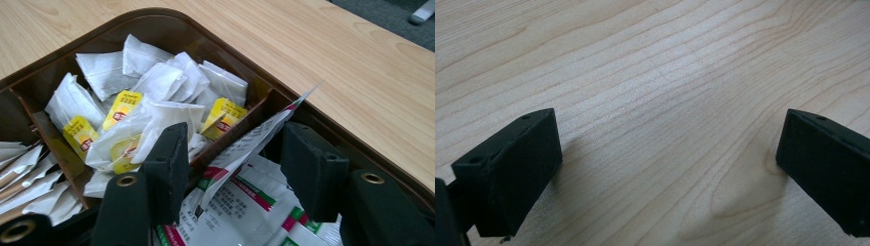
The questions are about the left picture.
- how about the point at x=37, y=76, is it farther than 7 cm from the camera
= Yes.
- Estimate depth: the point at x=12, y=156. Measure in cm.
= 16.2
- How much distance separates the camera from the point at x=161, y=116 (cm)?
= 14.0
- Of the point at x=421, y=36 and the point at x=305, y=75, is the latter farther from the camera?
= No.
